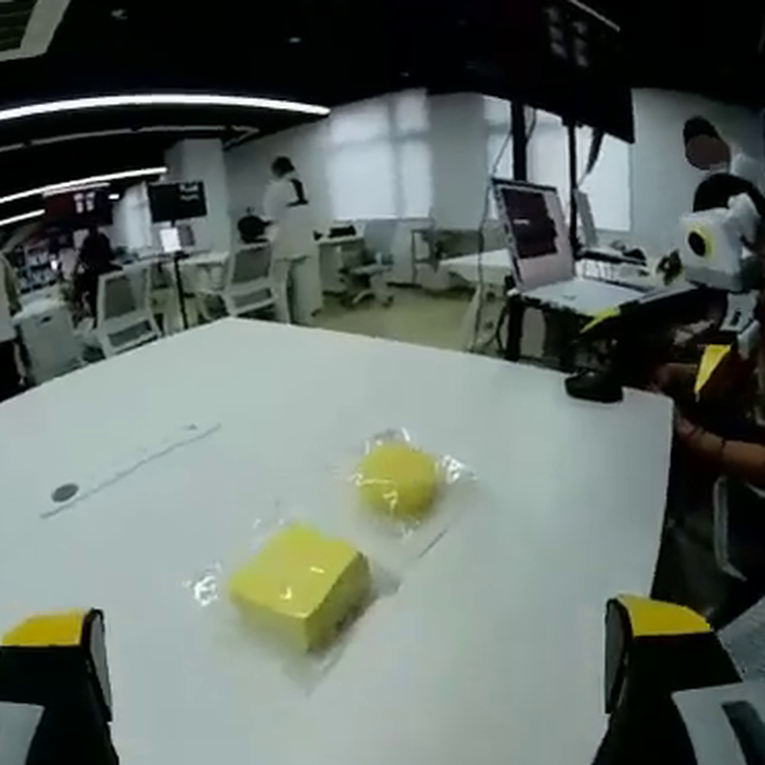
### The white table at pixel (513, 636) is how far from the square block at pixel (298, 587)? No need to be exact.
16 centimetres

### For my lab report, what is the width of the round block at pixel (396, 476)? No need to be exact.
8 centimetres

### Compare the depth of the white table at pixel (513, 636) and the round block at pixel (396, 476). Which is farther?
The round block

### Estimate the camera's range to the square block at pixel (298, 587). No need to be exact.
28 centimetres

